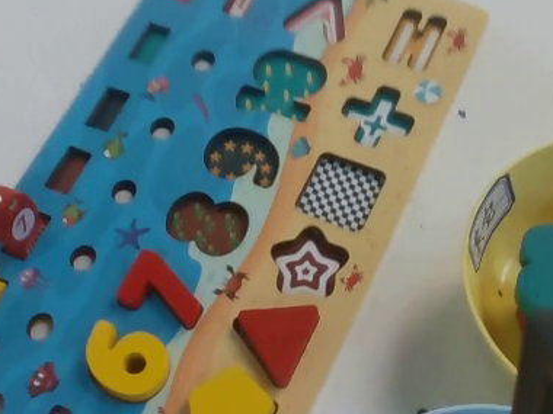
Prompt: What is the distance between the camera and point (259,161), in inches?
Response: 16.7

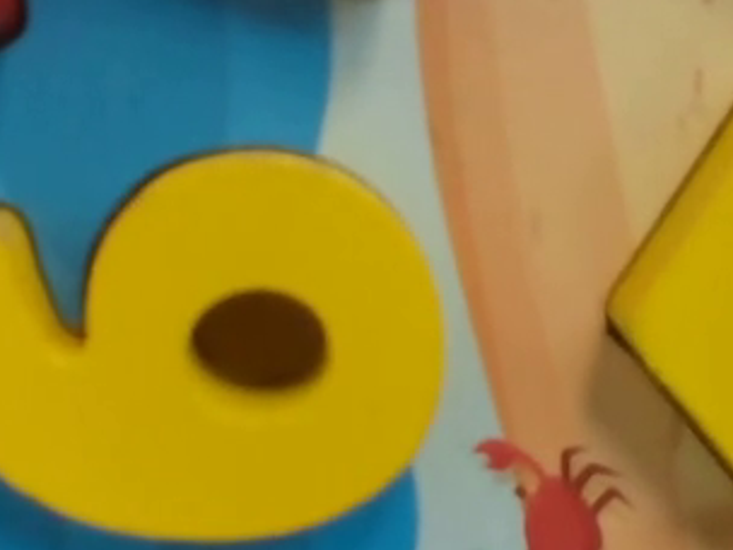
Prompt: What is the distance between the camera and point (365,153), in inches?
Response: 4.4

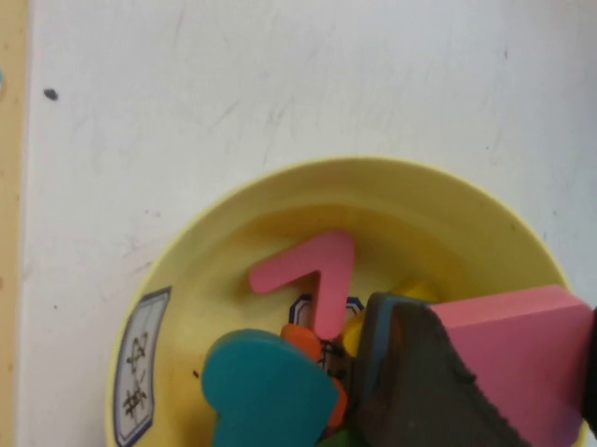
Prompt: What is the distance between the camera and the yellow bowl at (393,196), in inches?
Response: 6.1

